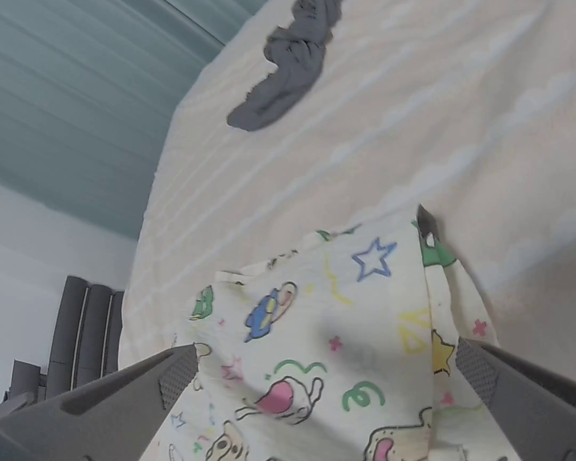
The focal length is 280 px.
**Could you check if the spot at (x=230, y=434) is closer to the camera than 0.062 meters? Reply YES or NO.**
NO

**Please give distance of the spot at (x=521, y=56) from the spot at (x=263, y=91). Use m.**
0.304

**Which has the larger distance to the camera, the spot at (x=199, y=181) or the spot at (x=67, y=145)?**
spot at (x=67, y=145)

